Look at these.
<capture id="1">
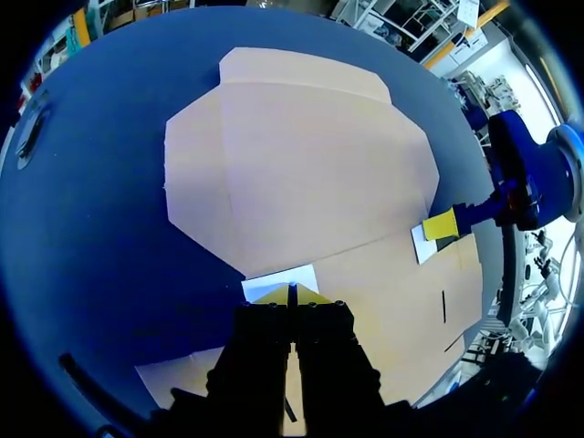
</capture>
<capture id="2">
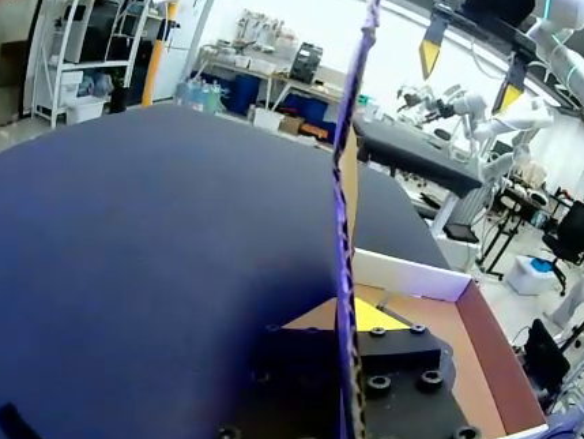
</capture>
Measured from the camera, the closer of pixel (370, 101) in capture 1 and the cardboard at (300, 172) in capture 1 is the cardboard at (300, 172) in capture 1.
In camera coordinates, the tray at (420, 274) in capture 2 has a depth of 0.264 m.
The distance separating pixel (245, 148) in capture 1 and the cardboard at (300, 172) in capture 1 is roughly 0.039 m.
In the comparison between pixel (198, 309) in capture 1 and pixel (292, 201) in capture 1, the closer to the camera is pixel (198, 309) in capture 1.
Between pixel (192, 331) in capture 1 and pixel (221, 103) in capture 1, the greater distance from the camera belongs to pixel (221, 103) in capture 1.
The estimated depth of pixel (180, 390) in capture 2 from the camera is 0.142 m.
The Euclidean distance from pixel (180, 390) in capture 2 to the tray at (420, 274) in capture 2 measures 0.236 m.
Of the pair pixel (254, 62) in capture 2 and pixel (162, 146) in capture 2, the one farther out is pixel (254, 62) in capture 2.
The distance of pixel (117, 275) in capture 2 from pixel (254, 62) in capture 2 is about 4.547 m.
